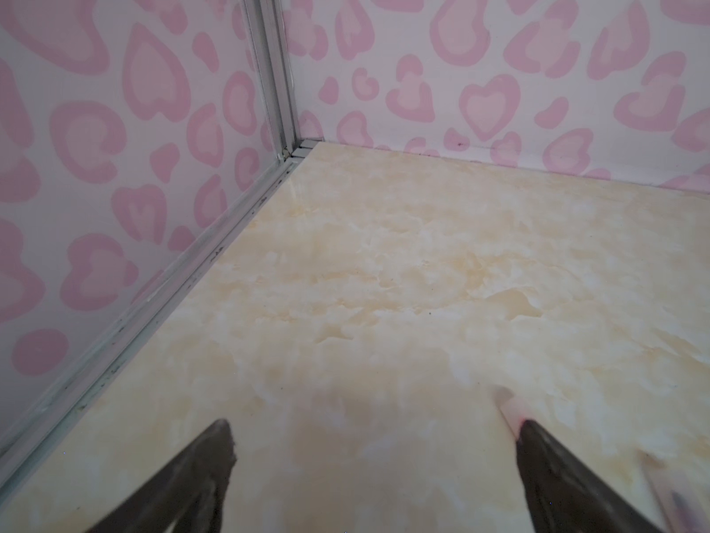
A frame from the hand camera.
Q1. What's the depth to the spot at pixel (348, 311)?
A1. 24.1 centimetres

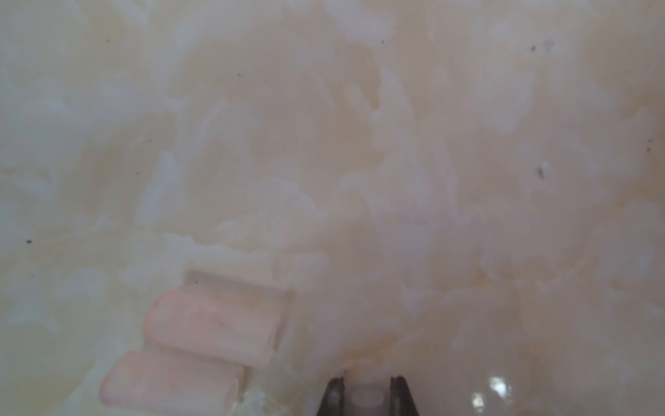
Q2. What's the depth to the spot at pixel (626, 44)?
A2. 9.7 centimetres

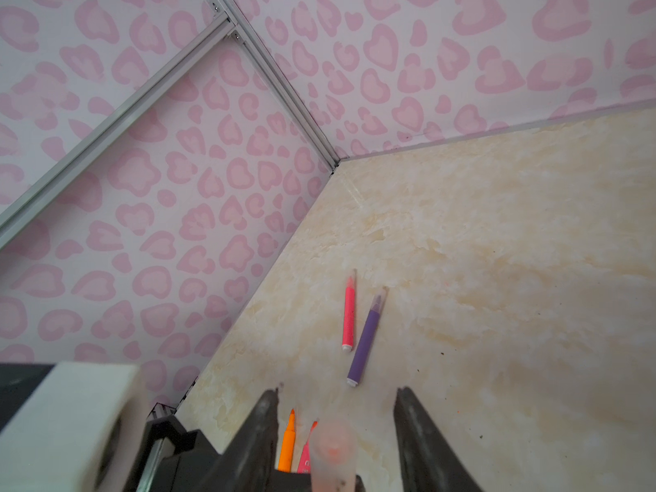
Q3. What's the depth to the spot at pixel (451, 295)?
A3. 35.0 centimetres

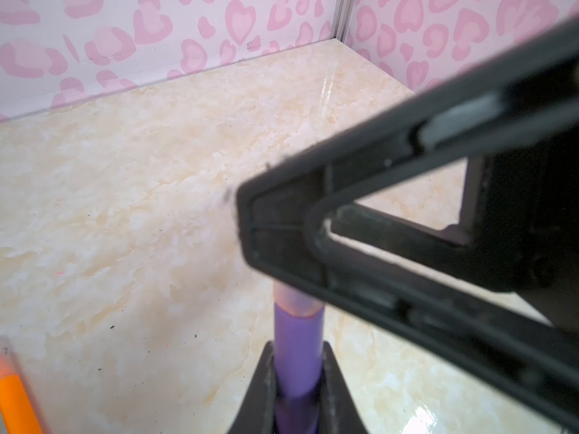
Q4. What's the depth to the spot at pixel (524, 195)?
A4. 6.8 centimetres

